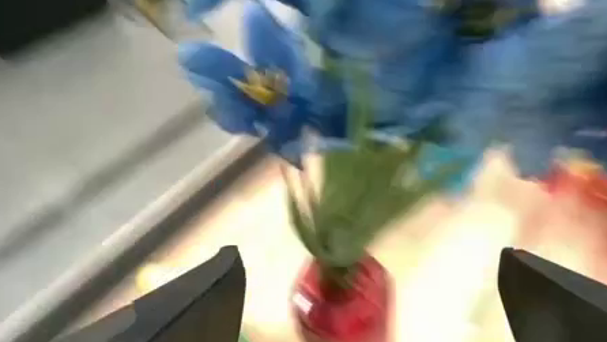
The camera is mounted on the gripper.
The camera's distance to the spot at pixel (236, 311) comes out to 0.1 meters.
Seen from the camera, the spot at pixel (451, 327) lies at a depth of 0.3 meters.
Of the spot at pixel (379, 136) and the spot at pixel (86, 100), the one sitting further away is the spot at pixel (86, 100).
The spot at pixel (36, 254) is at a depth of 1.5 meters.
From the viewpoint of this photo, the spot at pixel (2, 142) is 1.9 meters away.
